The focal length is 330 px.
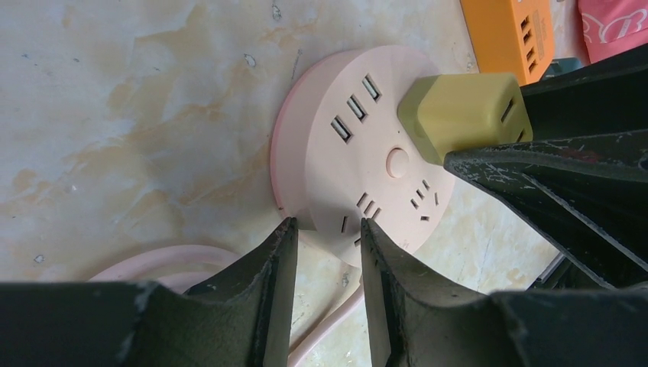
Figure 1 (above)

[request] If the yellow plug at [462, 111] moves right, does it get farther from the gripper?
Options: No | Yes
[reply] Yes
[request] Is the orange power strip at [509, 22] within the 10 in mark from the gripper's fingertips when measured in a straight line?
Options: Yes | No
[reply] Yes
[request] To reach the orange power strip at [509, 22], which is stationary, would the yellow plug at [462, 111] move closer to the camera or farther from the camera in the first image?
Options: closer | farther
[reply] farther
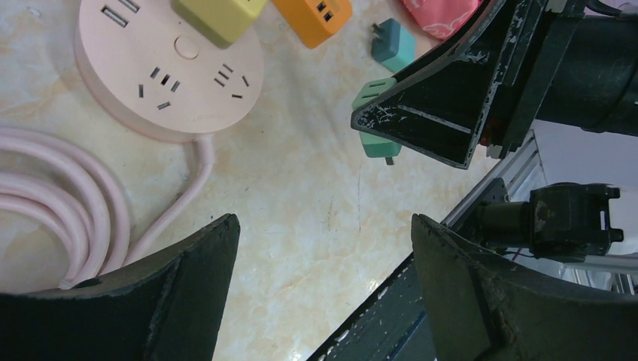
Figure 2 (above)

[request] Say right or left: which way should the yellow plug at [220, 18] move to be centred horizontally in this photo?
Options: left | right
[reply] right
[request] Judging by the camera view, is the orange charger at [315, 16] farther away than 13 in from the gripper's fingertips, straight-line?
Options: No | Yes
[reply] No
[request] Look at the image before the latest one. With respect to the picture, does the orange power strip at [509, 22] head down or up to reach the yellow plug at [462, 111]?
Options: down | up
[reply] down
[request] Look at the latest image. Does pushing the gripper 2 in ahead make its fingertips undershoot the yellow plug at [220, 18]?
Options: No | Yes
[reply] Yes
